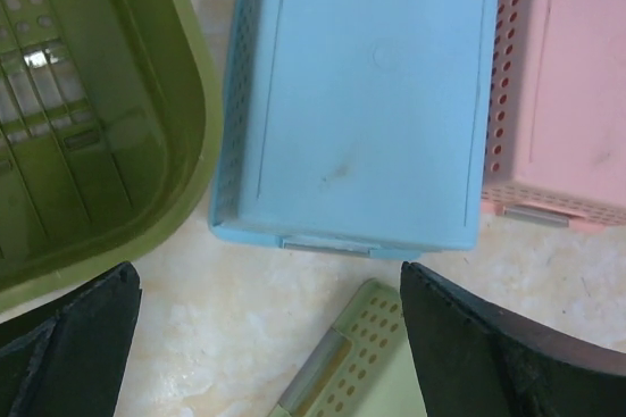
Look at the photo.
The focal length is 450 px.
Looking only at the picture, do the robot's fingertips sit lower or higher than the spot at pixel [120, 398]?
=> higher
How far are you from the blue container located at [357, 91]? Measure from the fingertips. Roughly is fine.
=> 209 millimeters
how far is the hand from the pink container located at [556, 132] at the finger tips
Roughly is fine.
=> 328 millimeters
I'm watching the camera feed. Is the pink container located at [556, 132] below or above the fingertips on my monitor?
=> above
